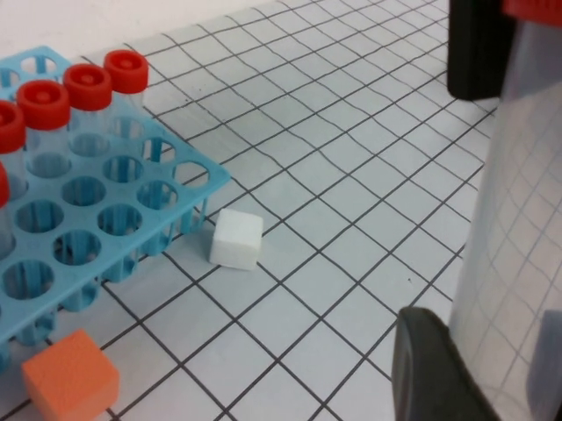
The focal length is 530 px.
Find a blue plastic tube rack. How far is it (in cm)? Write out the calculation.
Location: (86, 223)
Edges: (46, 178), (120, 281)
Size in the image = sqrt((120 - 46)^2 + (281 - 178)^2) = 127 px
True size ≈ 8.0 cm
Distance = focal length * true size / size in the image = 530 * 8.0 / 127 = 33.4 cm
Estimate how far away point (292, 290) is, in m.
0.387
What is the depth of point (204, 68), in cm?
58.6
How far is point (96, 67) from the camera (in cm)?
33.5
